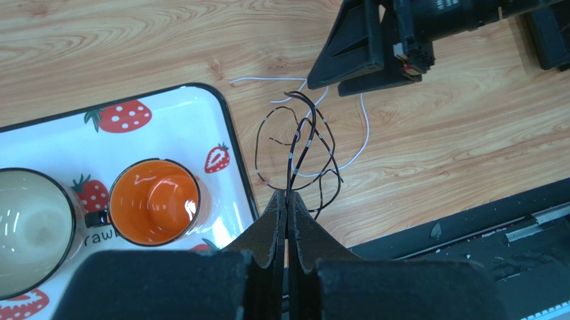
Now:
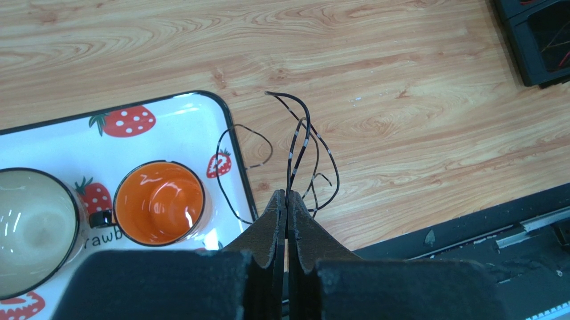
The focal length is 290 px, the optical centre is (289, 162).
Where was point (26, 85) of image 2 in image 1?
[19, 81]
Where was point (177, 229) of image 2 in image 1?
[176, 225]
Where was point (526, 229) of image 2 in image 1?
[538, 221]
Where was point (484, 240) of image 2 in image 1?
[493, 233]
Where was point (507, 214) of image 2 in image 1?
[518, 206]
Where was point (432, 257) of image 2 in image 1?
[437, 251]
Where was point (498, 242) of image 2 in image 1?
[507, 235]
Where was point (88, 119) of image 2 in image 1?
[83, 115]
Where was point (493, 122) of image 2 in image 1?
[506, 109]
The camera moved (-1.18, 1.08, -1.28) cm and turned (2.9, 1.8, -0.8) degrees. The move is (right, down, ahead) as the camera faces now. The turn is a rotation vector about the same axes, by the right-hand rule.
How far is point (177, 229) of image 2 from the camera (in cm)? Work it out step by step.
In image 1: (176, 225)
Lens distortion: small
With the camera's turn undone = (176, 225) rotated by (-2.9, -1.8, 0.8) degrees = (163, 240)
Parallax in x = 163 - 177 = -14 px
Pixels from centre = 163 - 289 = -126 px
Depth = (focal length * move right - pixels from centre * move ahead) / parallax = (290 * (-1.18) - (-126) * (-1.28)) / (-14) = (-342.2 - 161.28) / (-14) = -503.48 / (-14) = 36.0 cm
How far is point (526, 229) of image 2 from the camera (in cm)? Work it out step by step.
In image 1: (538, 221)
Lens distortion: small
With the camera's turn undone = (538, 221) rotated by (-2.9, -1.8, 0.8) degrees = (524, 238)
Parallax in y = 238 - 229 = 9 px, too small to triangulate
Estimated depth ~ 42.9 cm
